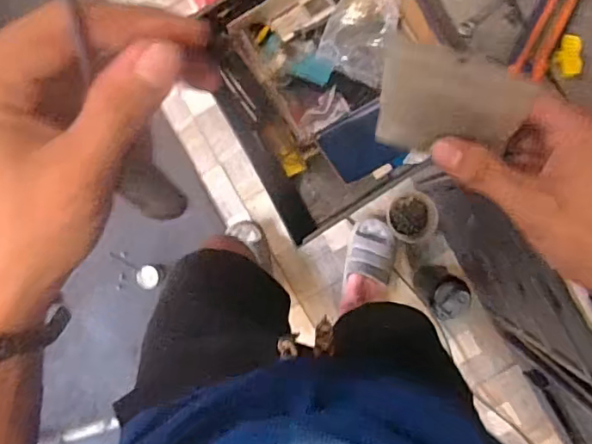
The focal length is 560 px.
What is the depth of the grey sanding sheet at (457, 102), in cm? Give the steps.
Edge pixels: (380, 95), (538, 95)
True size ~ 8.8 cm
Apparent size = 538 - 380 = 158 px
Depth = focal length * true size / apparent size = 560 * 8.8 / 158 = 31.2 cm
